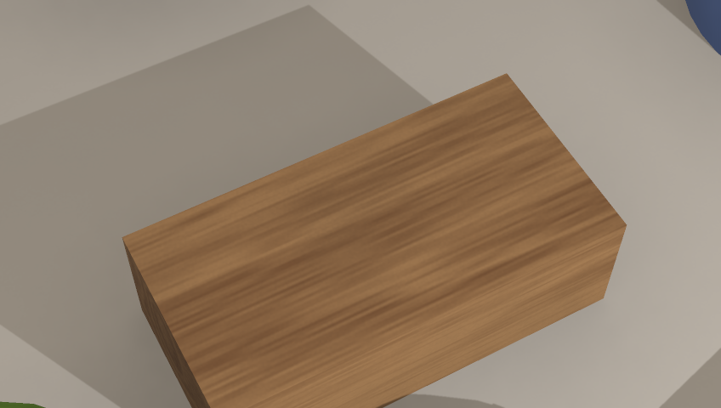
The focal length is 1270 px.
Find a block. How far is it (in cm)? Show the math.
Location: (378, 260)
Edge pixels: (166, 359), (589, 178)
Apparent span = √((589 - 166)² + (359 - 178)²) = 460 px
Real span ≈ 10.8 cm
Depth = focal length · real span / apparent span = 1270 · 10.8 / 460 = 29.8 cm
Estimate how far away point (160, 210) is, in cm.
33.4
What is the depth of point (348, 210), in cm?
29.4
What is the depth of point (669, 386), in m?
0.306
